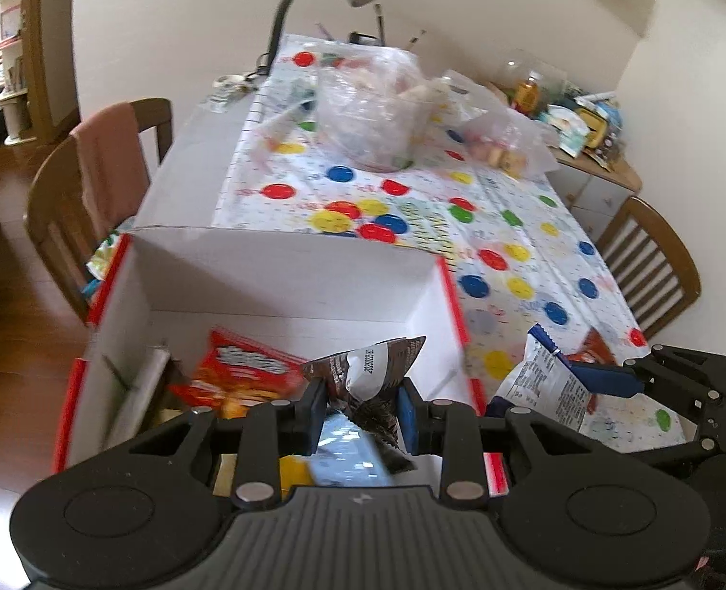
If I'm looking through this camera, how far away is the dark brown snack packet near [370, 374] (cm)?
Maybe 13.5cm.
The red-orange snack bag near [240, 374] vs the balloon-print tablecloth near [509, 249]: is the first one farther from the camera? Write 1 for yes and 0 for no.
0
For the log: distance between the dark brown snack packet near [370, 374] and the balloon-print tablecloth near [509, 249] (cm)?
Best guess: 46.5cm.
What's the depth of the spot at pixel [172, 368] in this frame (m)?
Roughly 0.256m.
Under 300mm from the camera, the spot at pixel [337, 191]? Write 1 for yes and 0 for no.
0
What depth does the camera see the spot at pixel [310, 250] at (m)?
Roughly 0.300m.
